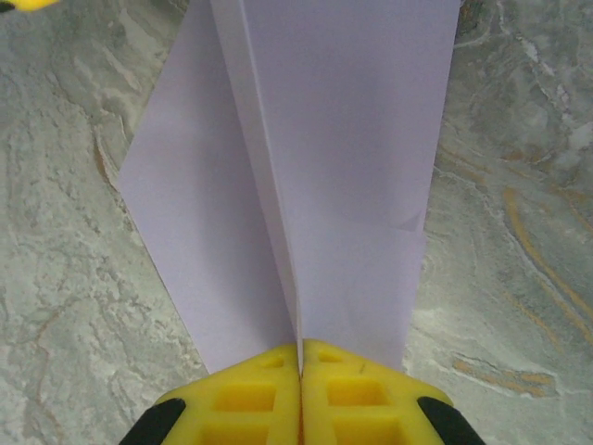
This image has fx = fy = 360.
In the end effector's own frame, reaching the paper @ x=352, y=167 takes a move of 16 mm to the right, 40 mm up and 37 mm forward.
